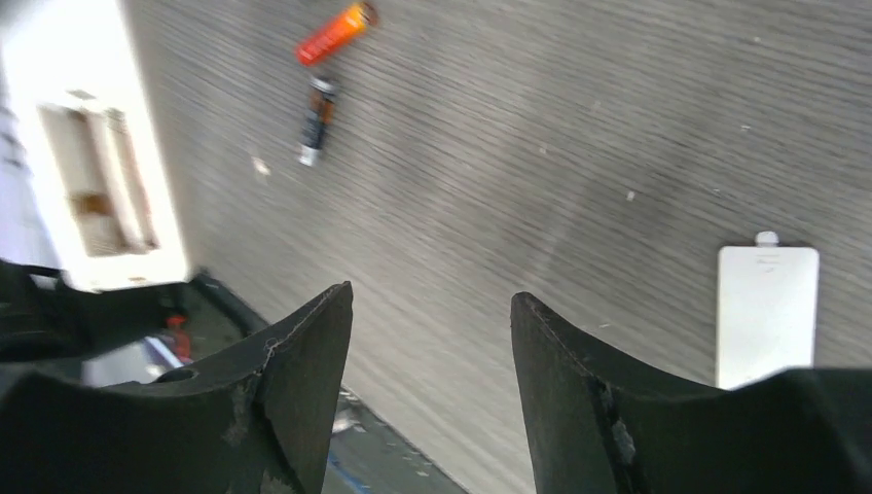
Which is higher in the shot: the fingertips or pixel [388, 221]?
pixel [388, 221]
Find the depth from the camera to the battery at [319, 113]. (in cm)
around 20.8 centimetres
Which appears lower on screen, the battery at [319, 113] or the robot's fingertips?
the robot's fingertips
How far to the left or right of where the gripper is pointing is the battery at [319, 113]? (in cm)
5.3 centimetres left
